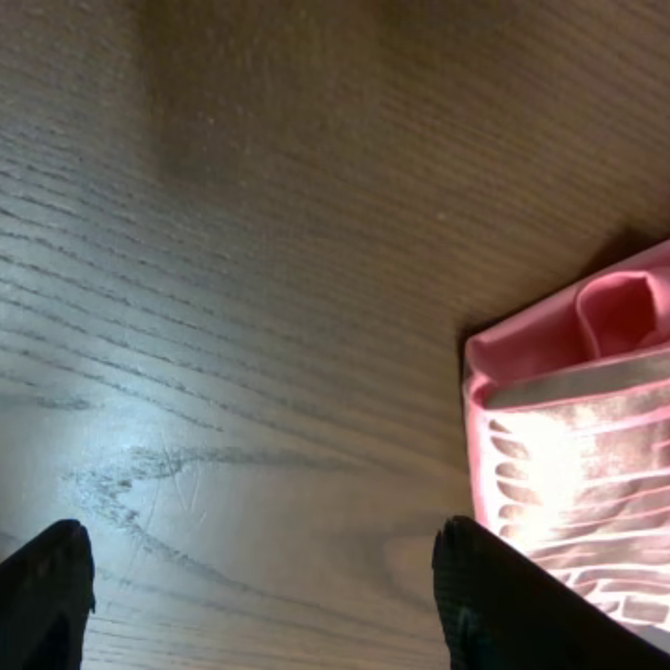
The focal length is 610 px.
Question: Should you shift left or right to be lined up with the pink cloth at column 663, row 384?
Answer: right

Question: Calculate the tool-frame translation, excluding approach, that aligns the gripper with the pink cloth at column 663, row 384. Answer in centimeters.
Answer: right 12.7, then down 2.6

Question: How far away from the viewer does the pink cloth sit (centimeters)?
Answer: 19.1

